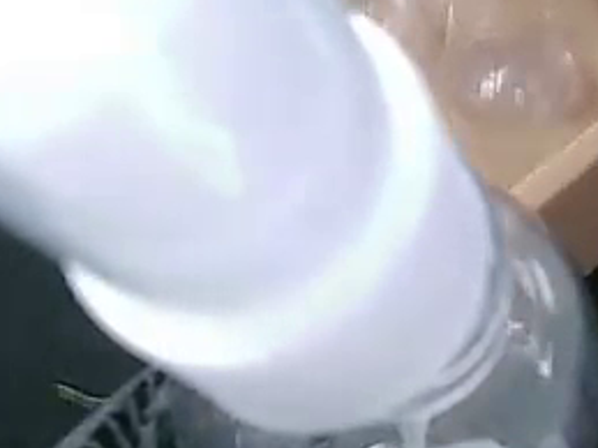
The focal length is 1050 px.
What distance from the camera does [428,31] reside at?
0.30 metres

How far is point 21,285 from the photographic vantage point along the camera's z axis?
268 mm

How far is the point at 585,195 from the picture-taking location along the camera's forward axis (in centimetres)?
21.3

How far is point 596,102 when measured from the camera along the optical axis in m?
0.28
